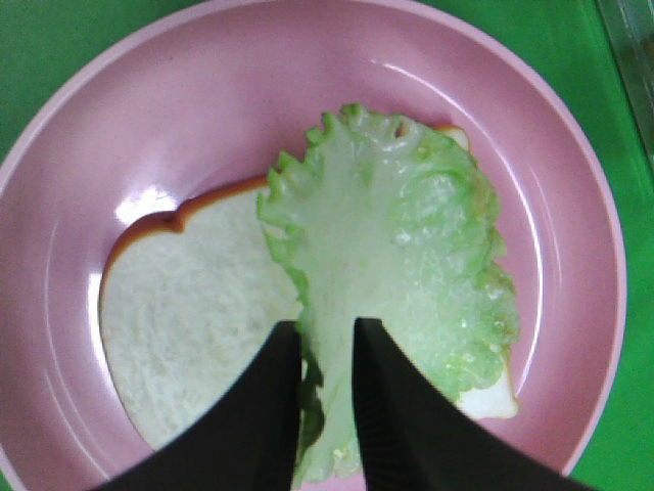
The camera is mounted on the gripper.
Where in the image do you see the bread, and how far from the camera (in millimetres)?
193,327, 159 millimeters
Checking: how far is the lettuce at 399,255 from my camera right now? Measure in millimetres.
146 millimeters
Find the depth of the spot at 290,292. Measure in millimetres.
159 millimeters
